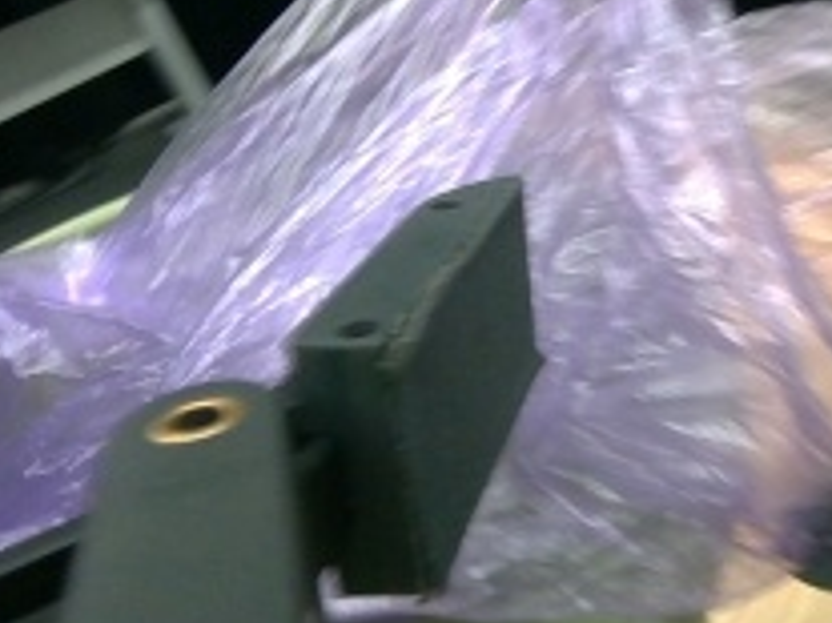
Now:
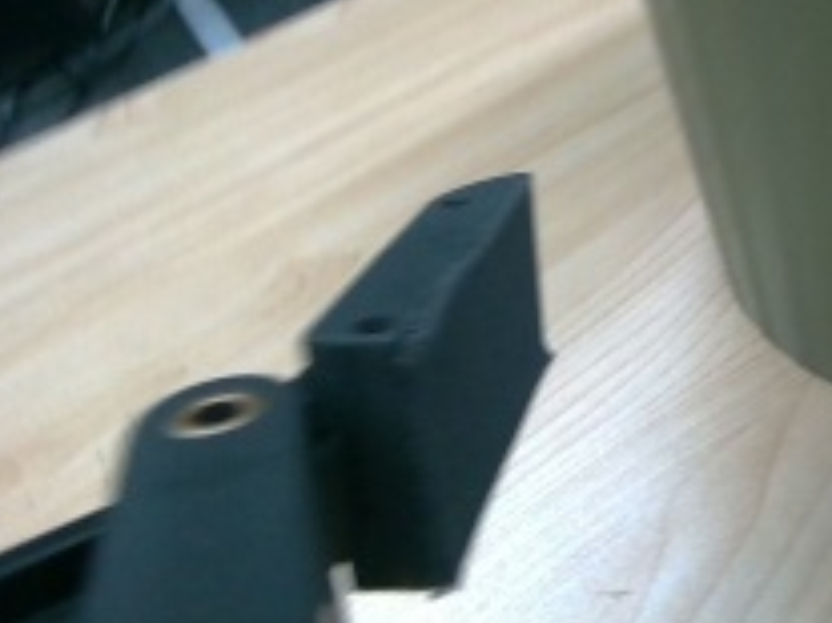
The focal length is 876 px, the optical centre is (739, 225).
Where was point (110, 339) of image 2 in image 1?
out of view
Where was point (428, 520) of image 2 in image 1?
on the gripper
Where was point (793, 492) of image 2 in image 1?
out of view
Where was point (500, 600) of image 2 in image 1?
out of view
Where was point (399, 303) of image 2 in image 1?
on the gripper
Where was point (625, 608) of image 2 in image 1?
out of view
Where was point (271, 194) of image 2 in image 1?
out of view
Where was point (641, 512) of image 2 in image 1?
out of view
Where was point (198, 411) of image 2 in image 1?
on the gripper
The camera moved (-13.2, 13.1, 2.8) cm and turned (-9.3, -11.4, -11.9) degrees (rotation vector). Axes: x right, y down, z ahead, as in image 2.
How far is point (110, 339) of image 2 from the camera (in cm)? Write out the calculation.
Same point in image 1: out of view, so can't triangulate
Depth ~ 30.4 cm
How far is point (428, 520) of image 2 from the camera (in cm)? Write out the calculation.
Same point in image 1: it moves with the camera, so can't triangulate
Depth ~ 7.7 cm
